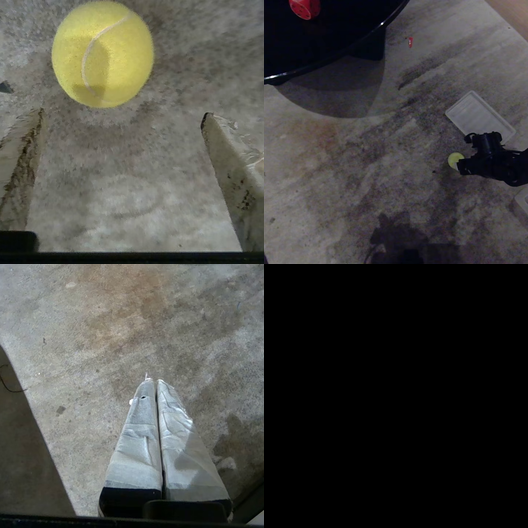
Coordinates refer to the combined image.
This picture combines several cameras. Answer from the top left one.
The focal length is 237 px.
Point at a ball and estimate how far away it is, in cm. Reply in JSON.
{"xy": [102, 54], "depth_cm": 13.2}
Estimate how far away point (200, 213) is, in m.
0.27
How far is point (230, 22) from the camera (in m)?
0.17
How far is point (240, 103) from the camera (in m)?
0.20
